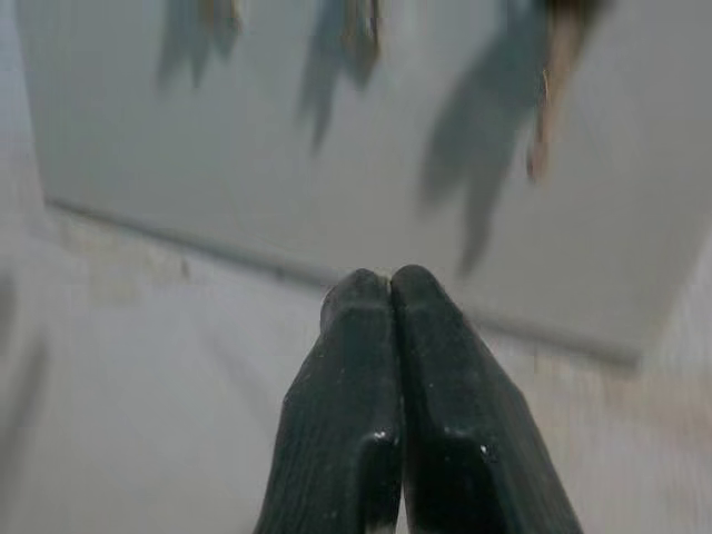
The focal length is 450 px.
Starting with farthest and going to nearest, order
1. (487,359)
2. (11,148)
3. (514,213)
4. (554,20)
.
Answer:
(11,148), (514,213), (554,20), (487,359)

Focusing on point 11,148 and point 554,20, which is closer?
point 554,20

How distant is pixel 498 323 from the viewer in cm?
16.1

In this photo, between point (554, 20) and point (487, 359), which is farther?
point (554, 20)

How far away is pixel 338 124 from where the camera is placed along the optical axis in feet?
0.513

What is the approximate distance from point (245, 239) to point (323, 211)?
1.61 inches

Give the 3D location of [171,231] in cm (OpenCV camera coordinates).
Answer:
(-8.4, -1.4, 20.4)

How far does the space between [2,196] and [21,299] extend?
0.064m

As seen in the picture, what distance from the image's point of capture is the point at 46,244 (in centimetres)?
24.0

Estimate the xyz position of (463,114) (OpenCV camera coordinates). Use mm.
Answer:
(33, -46, 140)

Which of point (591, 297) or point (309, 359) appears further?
point (591, 297)

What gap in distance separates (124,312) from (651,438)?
24.1 centimetres

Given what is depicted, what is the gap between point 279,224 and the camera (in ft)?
0.593

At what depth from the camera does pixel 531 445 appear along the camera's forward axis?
59 mm

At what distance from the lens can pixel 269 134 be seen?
168 millimetres

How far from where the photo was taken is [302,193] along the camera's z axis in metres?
0.171

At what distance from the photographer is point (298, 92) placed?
15.8cm

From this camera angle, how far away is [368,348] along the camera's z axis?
66 millimetres

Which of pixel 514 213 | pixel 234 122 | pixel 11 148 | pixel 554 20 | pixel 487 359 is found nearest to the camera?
pixel 487 359

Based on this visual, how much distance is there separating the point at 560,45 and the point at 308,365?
0.111m

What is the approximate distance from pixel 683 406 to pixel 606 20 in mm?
123

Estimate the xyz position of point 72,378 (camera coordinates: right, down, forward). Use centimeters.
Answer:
(-17.3, 7.1, 27.3)

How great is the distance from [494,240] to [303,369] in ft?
0.330
